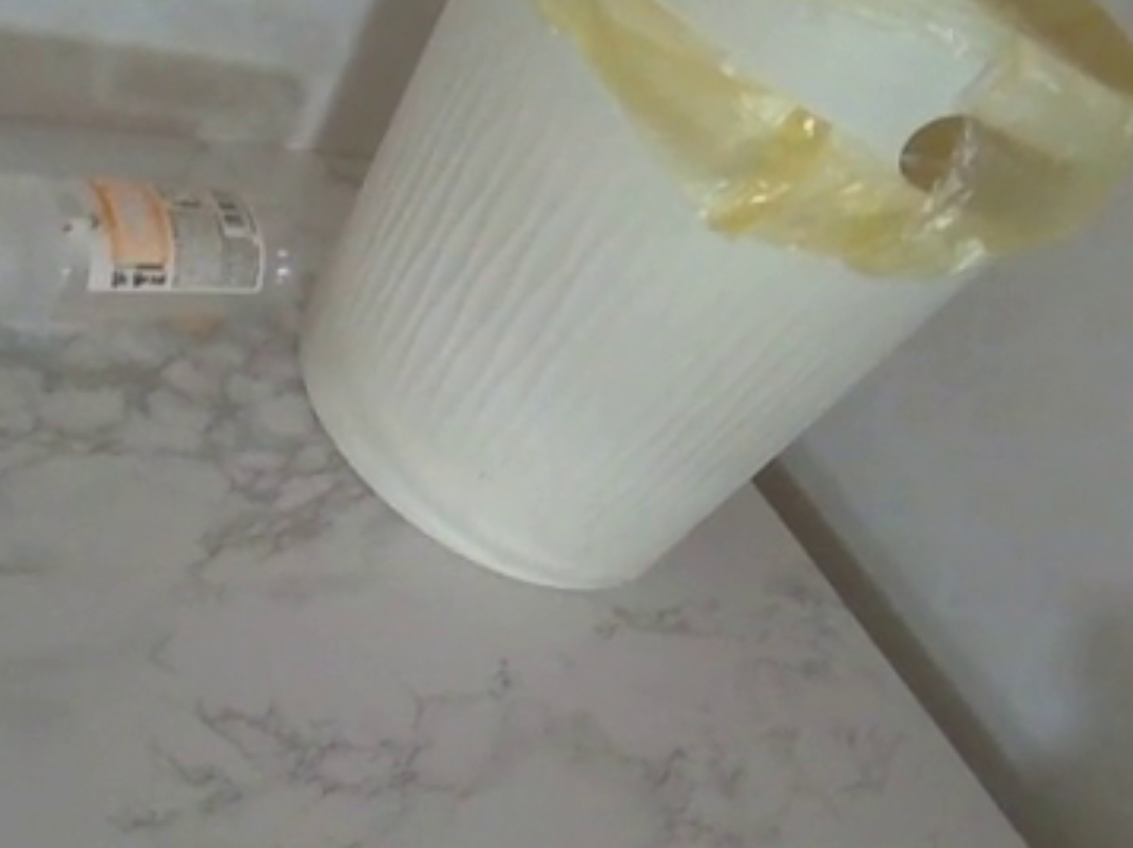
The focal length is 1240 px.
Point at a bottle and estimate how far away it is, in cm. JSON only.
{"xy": [26, 251], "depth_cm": 47.5}
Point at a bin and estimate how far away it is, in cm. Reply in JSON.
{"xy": [751, 80], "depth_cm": 38.4}
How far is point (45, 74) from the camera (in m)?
0.585
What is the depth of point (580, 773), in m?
0.518
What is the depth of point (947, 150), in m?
0.396
